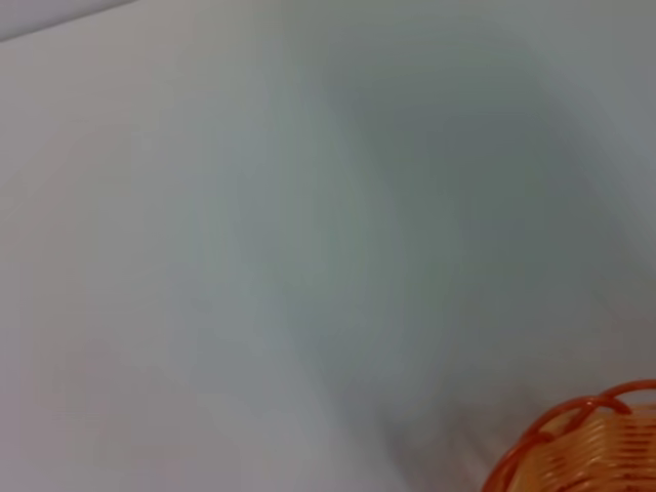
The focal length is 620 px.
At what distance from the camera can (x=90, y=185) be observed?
10.93 inches

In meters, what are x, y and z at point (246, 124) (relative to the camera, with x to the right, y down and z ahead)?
(-0.035, -0.058, 0.291)

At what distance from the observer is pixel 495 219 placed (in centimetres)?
27.2

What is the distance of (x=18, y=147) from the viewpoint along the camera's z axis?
0.28 metres

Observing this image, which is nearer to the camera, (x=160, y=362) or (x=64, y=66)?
(x=160, y=362)

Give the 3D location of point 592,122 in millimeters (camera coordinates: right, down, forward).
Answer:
(128, -60, 298)

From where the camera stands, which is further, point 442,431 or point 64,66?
point 64,66

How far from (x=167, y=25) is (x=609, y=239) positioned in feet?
0.76

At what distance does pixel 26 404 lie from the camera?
238 mm

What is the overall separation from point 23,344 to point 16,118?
10.8cm

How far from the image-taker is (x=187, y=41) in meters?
0.31

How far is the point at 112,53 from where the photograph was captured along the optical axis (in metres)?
0.30

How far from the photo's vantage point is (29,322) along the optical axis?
251 millimetres

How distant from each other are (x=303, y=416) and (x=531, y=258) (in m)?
0.12

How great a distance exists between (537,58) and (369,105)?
0.290 feet

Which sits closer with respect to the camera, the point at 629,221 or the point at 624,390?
the point at 624,390

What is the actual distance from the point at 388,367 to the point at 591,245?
105 mm

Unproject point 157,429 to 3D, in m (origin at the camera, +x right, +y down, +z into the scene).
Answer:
(-0.062, 0.069, 0.239)

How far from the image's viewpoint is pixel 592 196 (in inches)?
11.10

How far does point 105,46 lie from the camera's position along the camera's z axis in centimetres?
30.5

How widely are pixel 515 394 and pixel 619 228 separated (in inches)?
3.64
